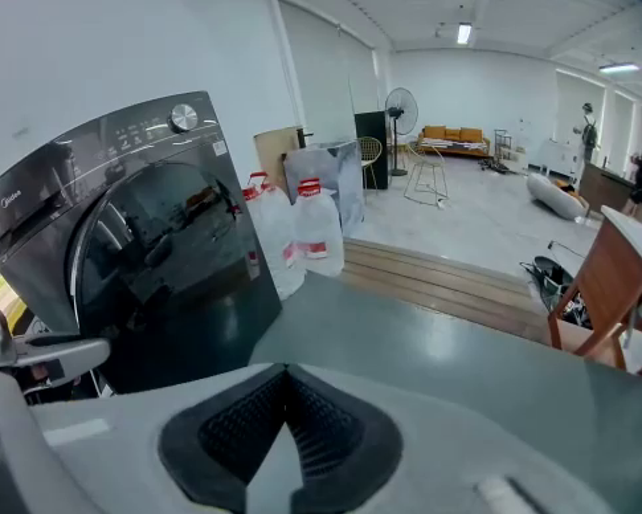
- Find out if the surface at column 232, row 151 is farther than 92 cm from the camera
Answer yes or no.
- Yes.
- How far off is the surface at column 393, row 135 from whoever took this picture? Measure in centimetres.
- The depth is 306.1 cm.
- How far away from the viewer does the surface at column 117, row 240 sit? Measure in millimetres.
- Maybe 267 mm.
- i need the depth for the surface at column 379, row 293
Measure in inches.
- Maybe 37.9 in.
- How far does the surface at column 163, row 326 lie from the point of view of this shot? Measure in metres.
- Somewhere near 0.388 m.
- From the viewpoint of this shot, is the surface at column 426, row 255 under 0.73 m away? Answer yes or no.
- No.
